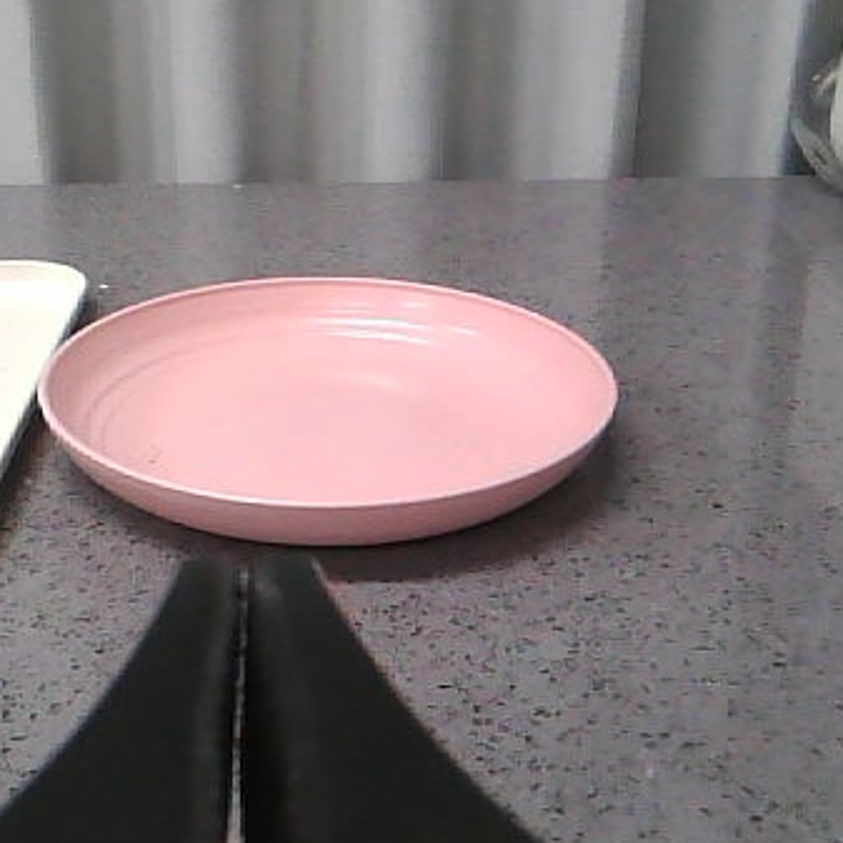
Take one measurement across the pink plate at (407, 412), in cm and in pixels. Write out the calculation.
Real size ≈ 18.2 cm
Edges: (46, 412), (614, 412)
Size in the image = 614 - 46 = 568 px
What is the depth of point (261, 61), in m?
0.79
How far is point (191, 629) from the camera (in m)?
0.10
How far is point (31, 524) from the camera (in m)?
0.39
